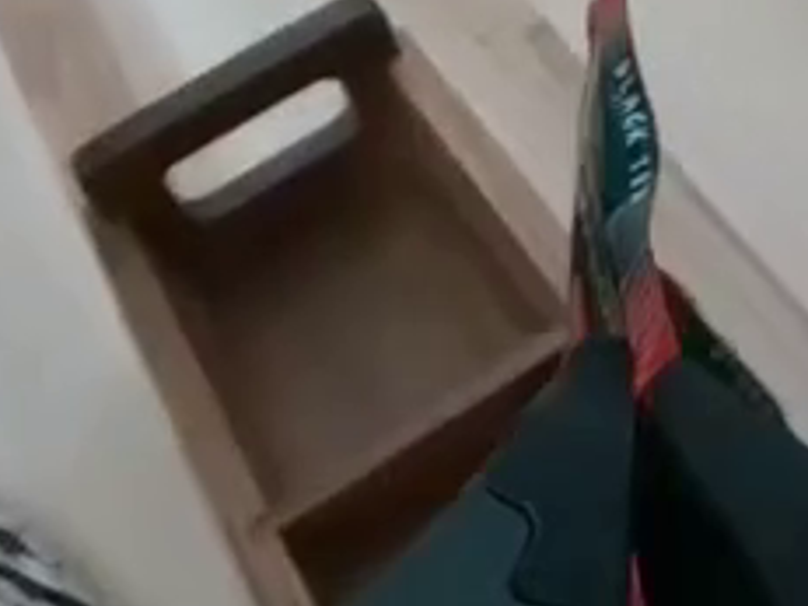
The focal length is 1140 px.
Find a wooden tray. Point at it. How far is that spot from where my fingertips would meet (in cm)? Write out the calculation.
Where the fingertips would meet: pixel (625, 377), depth ≈ 10.9 cm
Wooden tray: pixel (341, 288), depth ≈ 26.0 cm
Ahead = object depth - fingertip depth = 26.0 - 10.9 = 15.1 cm
Right of the fingertips ≈ -5.0 cm
Down from the fingertips ≈ 0.6 cm
Distance = √(ahead² + right² + down²) = √(15.1² + (-5.0)² + 0.6²) = 15.9 cm
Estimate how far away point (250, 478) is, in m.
0.196
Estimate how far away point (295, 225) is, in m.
0.259
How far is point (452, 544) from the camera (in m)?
0.067
